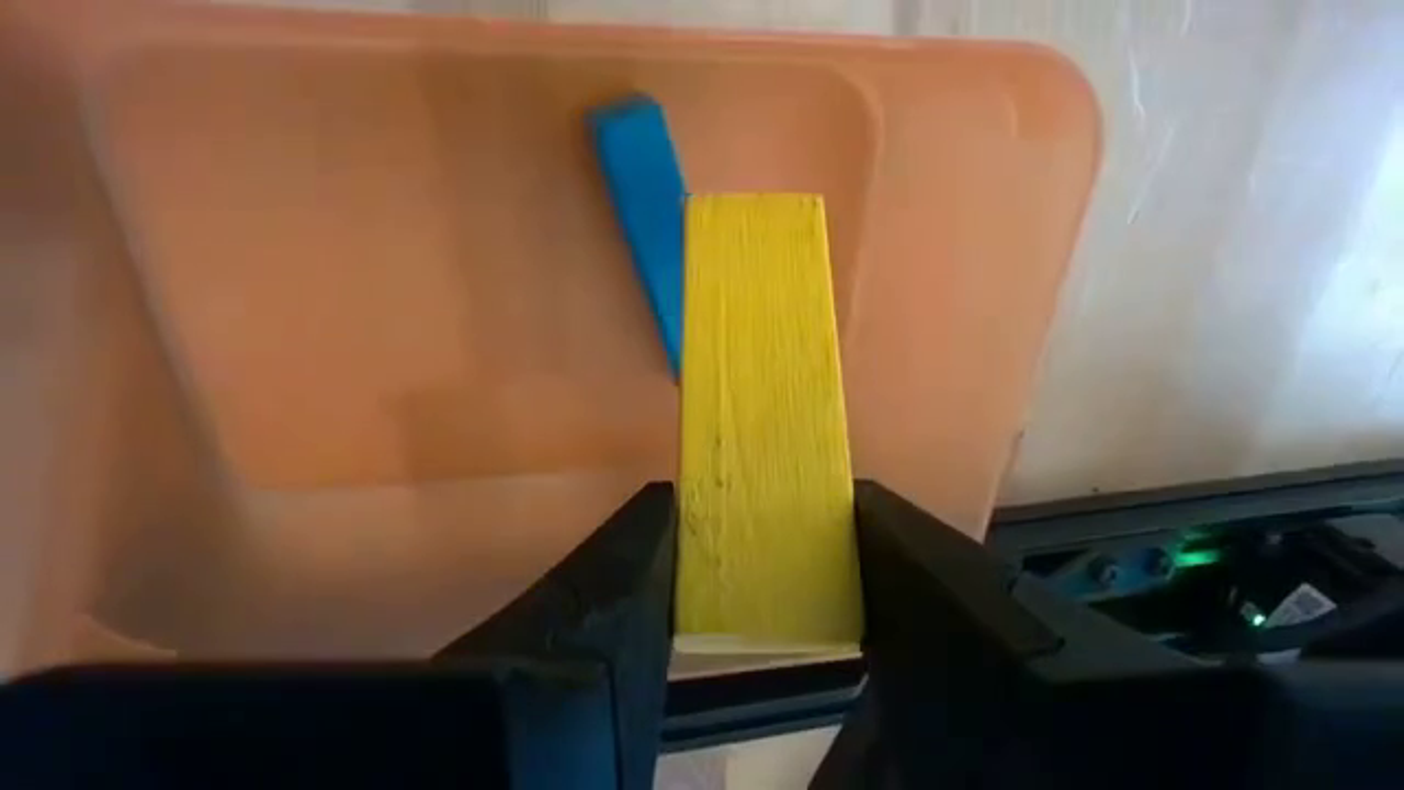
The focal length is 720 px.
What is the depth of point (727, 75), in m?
0.160
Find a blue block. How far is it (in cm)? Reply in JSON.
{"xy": [639, 209], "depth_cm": 15.9}
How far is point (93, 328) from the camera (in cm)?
14.6
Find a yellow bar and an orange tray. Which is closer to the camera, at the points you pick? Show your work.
Yellow bar: at (760, 418), depth ≈ 10.2 cm
Orange tray: at (395, 330), depth ≈ 17.3 cm
Compare the depths: 10.2 < 17.3
Closer: yellow bar
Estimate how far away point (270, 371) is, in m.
0.173
